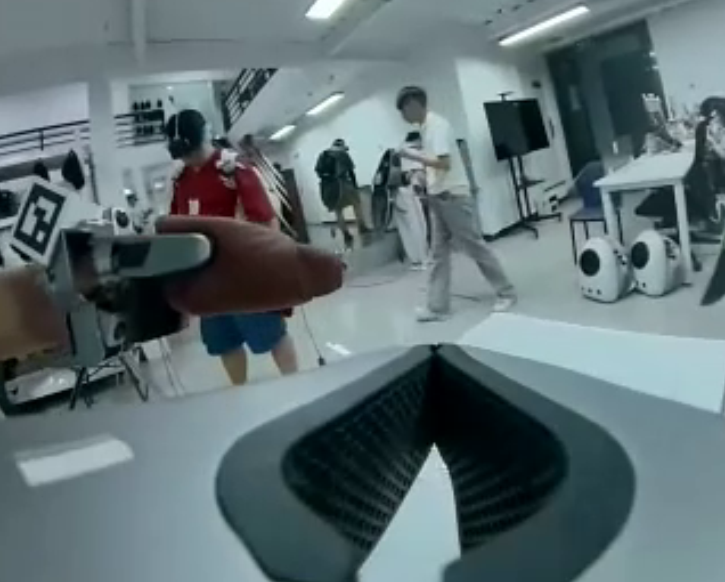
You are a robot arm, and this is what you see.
**Question:** Find the depth of the spot at (632, 39). (in m)
**Answer:** 2.70

**Question:** Say whether the spot at (559, 295) is located less than 5.2 m from the camera that shot this. Answer yes or no.
**Answer:** Yes

**Question:** Work out how far the spot at (666, 33) is from the camera's viewpoint. (in m)
**Answer:** 2.44

**Question:** Can you tell how far the spot at (575, 28) is from the camera (m)?
**Answer:** 3.09

**Question:** Depth reading at the spot at (520, 144) (m)?
**Answer:** 3.57

